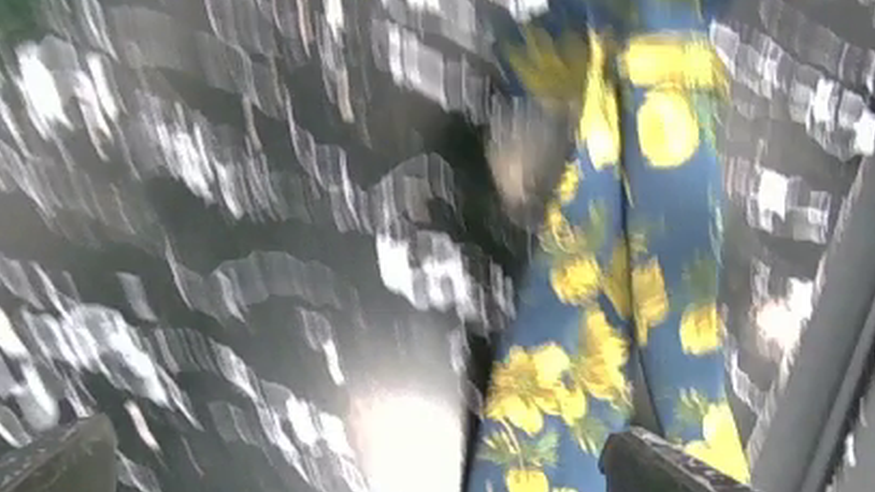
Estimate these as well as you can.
Tell me whether the fabric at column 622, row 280 sits left of the fingers.
(A) Yes
(B) No
(B)
How far must the end effector move forward until its tips are level with the fabric?
(A) 15 centimetres
(B) 1 centimetre
(C) 3 centimetres
(D) 7 centimetres
(A)
